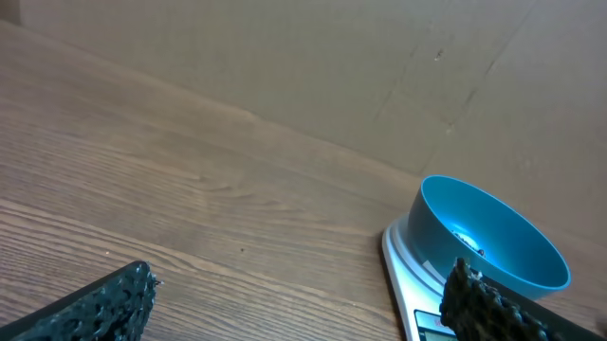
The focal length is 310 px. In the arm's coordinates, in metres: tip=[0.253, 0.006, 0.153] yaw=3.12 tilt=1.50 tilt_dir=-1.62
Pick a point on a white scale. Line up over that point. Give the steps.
White scale: pixel (418, 283)
Going straight down, the gripper lands: below the picture
Gap right in the picture ~ 0.189 m
Gap up in the picture ~ 0.161 m
Picture right, in the arm's axes = (cos(yaw), sin(yaw)) = (cos(3.12), sin(3.12)) = (-1.000, 0.022)
Picture up, in the arm's axes = (-sin(yaw), cos(yaw)) = (-0.022, -1.000)
Move = gap right * picture right + gap up * picture up = 0.189 * (-1.000, 0.022) + 0.161 * (-0.022, -1.000) = (-0.193, -0.157) m
New position = tip + move = (0.253, 0.006) + (-0.193, -0.157) = (0.060, -0.151) m
Distance to move = sqrt((-0.193)**2 + (-0.157)**2) = 0.249 m
Lined up before moving (within 0.02 m)? 0.249 >= 0.02, so no
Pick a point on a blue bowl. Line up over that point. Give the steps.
Blue bowl: pixel (458, 214)
Going straight down, the gripper lands: below the picture
Gap right in the picture ~ 0.263 m
Gap up in the picture ~ 0.267 m
Picture right, in the arm's axes = (cos(yaw), sin(yaw)) = (cos(3.12), sin(3.12)) = (-1.000, 0.022)
Picture up, in the arm's axes = (-sin(yaw), cos(yaw)) = (-0.022, -1.000)
Move = gap right * picture right + gap up * picture up = 0.263 * (-1.000, 0.022) + 0.267 * (-0.022, -1.000) = (-0.269, -0.261) m
New position = tip + move = (0.253, 0.006) + (-0.269, -0.261) = (-0.016, -0.255) m
Distance to move = sqrt((-0.269)**2 + (-0.261)**2) = 0.375 m
Lined up before moving (within 0.02 m)? 0.375 >= 0.02, so no
